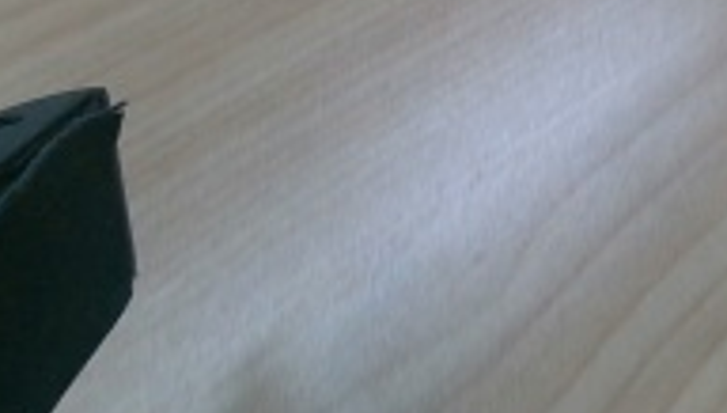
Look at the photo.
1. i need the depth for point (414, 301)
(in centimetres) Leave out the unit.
14.5
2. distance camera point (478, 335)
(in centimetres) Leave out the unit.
14.2
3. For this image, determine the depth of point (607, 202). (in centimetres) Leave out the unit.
15.0
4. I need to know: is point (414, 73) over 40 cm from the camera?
no
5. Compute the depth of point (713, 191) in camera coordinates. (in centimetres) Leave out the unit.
15.0
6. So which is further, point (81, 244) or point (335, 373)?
point (335, 373)
